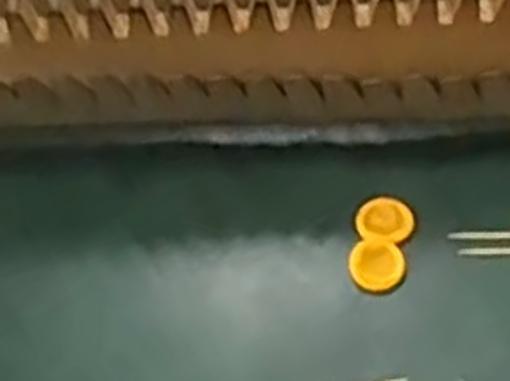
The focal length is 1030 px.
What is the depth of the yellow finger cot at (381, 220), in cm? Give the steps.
Edge pixels: (354, 220), (416, 221)
Actual size ~ 2.4 cm
Apparent size = sqrt((416 - 354)**2 + (221 - 220)**2) = 62 px
Depth = focal length * actual size / apparent size = 1030 * 2.4 / 62 = 39.9 cm
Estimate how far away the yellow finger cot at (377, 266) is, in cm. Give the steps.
Edge pixels: (347, 266), (407, 266)
Actual size ~ 2.2 cm
Apparent size = 407 - 347 = 60 px
Depth = focal length * actual size / apparent size = 1030 * 2.2 / 60 = 37.8 cm
